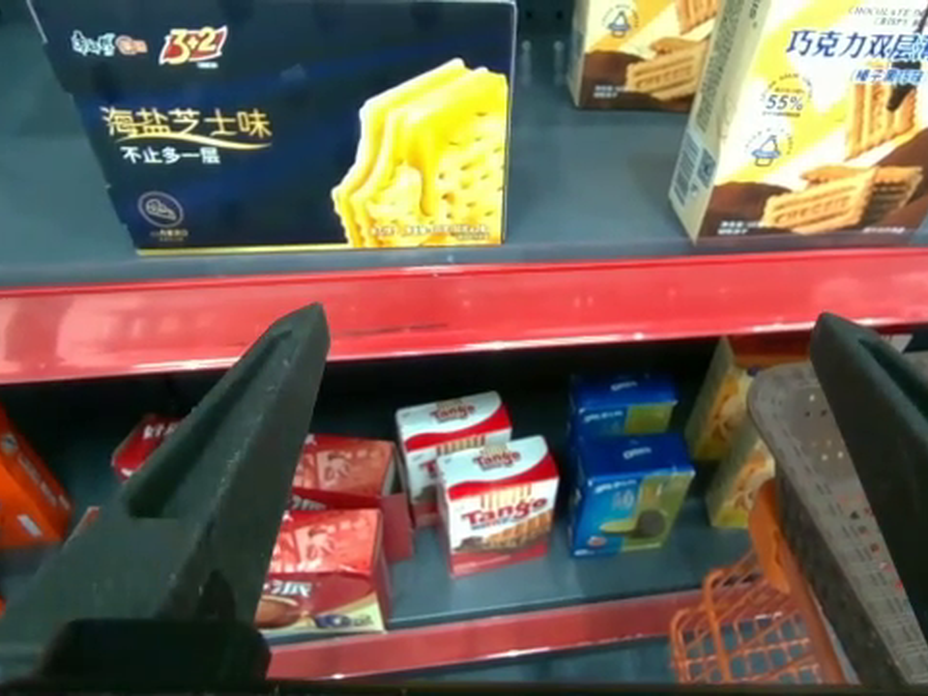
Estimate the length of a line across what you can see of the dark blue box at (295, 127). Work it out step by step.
Real size ≈ 16.2 cm
Edges: (84, 127), (509, 127)
Size in the image = 509 - 84 = 425 px
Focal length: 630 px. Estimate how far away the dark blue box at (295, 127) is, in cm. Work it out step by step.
Distance = focal length * real size / size in the image = 630 * 16.2 / 425 = 24.0 cm
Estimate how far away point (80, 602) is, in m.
0.063
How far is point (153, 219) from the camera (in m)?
0.267
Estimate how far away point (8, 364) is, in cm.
27.1
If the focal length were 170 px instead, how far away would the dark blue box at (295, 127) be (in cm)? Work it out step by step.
Distance = focal length * real size / size in the image = 170 * 16.2 / 425 = 6.5 cm
